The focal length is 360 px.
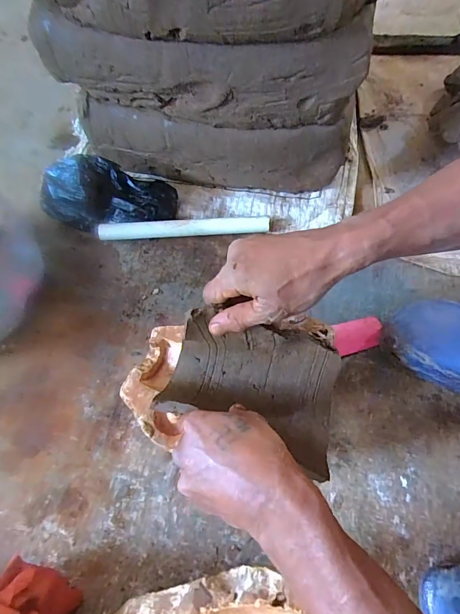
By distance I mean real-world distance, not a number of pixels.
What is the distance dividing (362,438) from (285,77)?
44.6 cm

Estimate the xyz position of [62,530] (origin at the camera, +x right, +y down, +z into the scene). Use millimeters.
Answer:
(-191, 256, 417)

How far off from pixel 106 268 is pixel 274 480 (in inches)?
16.70

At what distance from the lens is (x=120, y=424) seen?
469mm

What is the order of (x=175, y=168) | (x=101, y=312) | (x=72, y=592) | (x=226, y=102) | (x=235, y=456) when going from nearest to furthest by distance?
(x=235, y=456) → (x=72, y=592) → (x=226, y=102) → (x=101, y=312) → (x=175, y=168)

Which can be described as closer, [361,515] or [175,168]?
[361,515]

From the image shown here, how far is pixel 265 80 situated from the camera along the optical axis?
43.2cm

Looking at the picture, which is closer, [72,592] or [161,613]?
[161,613]

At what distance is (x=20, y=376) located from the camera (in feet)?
1.634

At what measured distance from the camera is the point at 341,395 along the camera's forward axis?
47.2 cm

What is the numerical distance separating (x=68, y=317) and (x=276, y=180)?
384mm

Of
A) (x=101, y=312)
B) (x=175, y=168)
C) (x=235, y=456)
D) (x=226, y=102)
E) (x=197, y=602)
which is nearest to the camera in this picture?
(x=235, y=456)

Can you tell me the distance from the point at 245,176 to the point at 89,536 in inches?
20.87

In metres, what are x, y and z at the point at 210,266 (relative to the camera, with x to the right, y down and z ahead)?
(-0.030, -0.063, 0.569)

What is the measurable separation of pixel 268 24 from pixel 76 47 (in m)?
0.250

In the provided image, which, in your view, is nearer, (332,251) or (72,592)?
(332,251)

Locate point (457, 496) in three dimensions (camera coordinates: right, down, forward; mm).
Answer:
(263, 219, 422)

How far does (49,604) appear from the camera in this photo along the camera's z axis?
38.0 cm

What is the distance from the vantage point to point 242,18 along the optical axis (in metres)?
0.366

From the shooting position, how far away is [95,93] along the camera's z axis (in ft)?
1.729

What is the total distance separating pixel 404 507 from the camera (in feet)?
1.376

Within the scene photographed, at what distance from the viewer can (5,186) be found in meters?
0.666

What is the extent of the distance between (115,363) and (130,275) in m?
0.139
